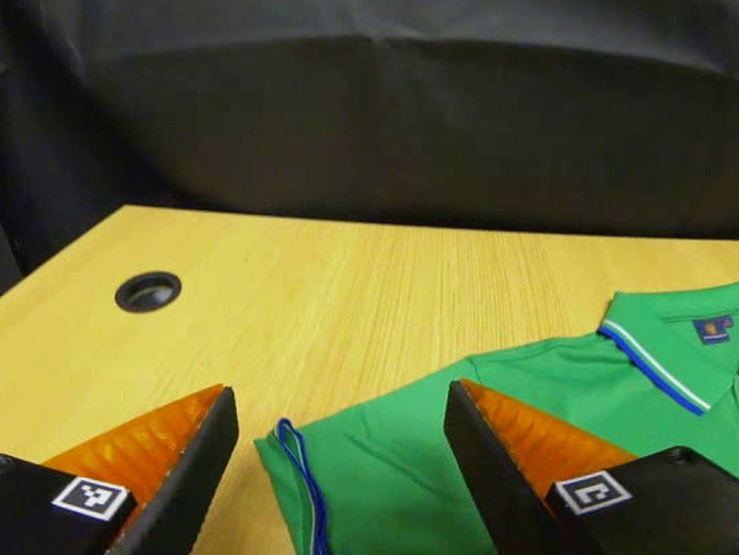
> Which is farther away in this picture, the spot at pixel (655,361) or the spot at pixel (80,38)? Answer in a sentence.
Out of the spot at pixel (655,361) and the spot at pixel (80,38), the one further from the camera is the spot at pixel (80,38).
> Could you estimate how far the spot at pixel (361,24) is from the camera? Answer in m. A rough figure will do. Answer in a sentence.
In camera coordinates, the spot at pixel (361,24) has a depth of 0.27 m.
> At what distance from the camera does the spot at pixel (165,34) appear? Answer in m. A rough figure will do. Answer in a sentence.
In this image, the depth of the spot at pixel (165,34) is roughly 0.29 m.
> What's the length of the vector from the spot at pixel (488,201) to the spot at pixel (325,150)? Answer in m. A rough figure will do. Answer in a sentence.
The direct distance between the spot at pixel (488,201) and the spot at pixel (325,150) works out to 0.15 m.
